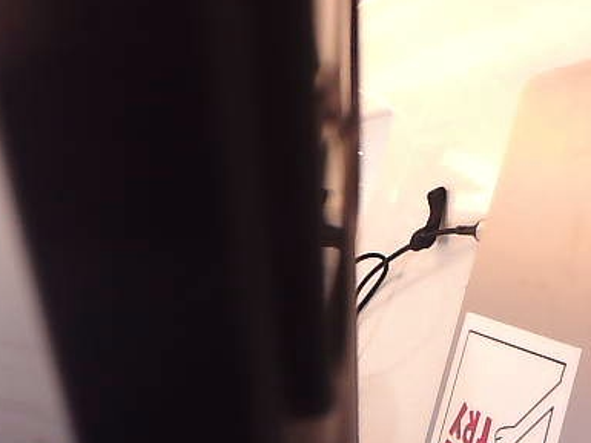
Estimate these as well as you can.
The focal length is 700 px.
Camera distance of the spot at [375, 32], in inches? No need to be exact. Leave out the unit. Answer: 28
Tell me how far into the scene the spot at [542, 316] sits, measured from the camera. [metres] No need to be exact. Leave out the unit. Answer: 0.30
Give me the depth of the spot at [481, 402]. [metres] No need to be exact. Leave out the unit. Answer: 0.32
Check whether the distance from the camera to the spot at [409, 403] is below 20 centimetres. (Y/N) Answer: N
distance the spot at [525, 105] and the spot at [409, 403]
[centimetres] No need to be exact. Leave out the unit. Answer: 19
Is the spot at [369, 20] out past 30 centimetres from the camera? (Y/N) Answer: Y
